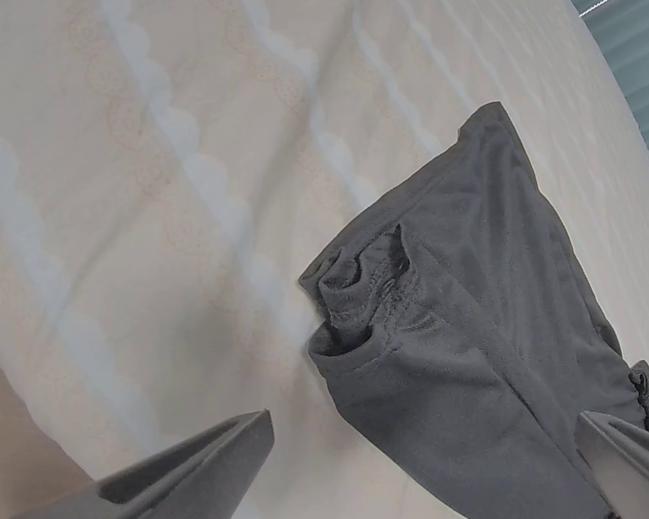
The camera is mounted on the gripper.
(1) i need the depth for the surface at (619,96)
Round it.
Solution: About 71cm
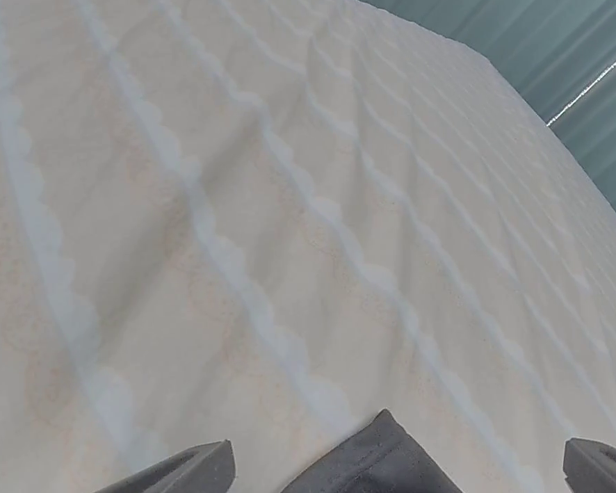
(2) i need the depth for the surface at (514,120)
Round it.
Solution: About 70cm
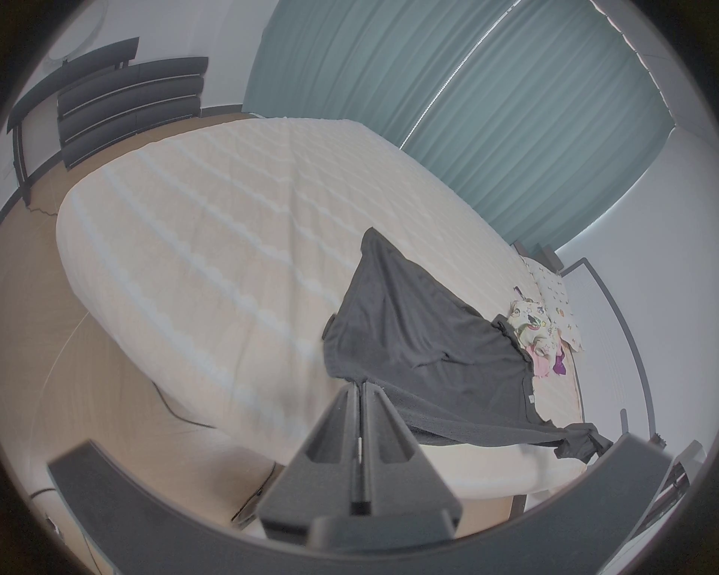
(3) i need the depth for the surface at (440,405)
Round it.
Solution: About 23cm
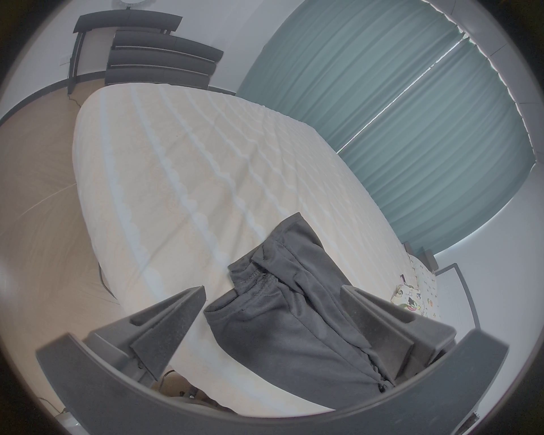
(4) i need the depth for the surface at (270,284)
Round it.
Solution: About 17cm
